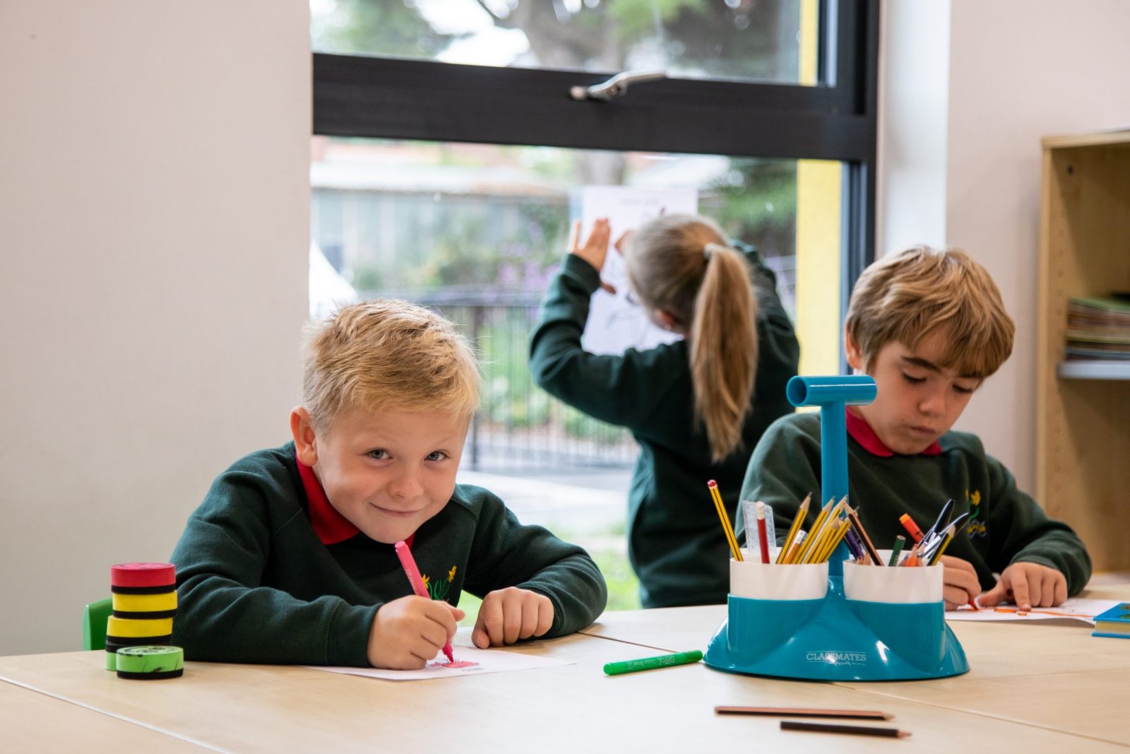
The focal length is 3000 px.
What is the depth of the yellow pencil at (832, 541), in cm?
344.4
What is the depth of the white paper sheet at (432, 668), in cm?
350.8
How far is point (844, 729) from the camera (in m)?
3.184
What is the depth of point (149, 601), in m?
3.444
